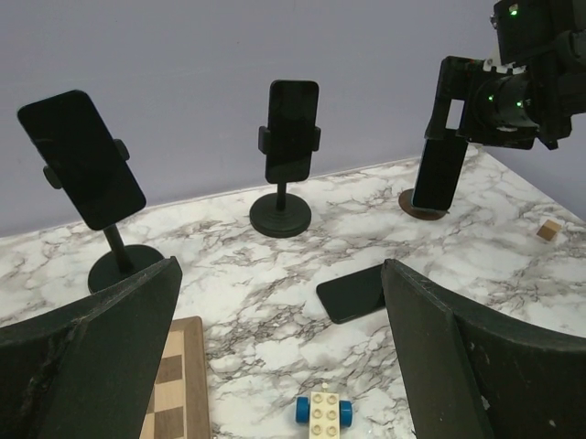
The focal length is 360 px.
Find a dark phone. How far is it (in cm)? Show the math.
Position in the image: (294, 98)
Endpoints: (288, 181), (294, 81)
Span in the image = √((294 − 288)² + (181 − 81)²) = 100 px
Real span ≈ 14.5 cm
Depth = focal length × real span ÷ span in the image = 360 × 14.5 ÷ 100 = 52.2 cm
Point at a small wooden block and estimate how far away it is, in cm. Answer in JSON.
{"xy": [550, 229], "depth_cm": 63.8}
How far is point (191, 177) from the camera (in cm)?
67.1
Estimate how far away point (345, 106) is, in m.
0.695
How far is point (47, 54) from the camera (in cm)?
47.1
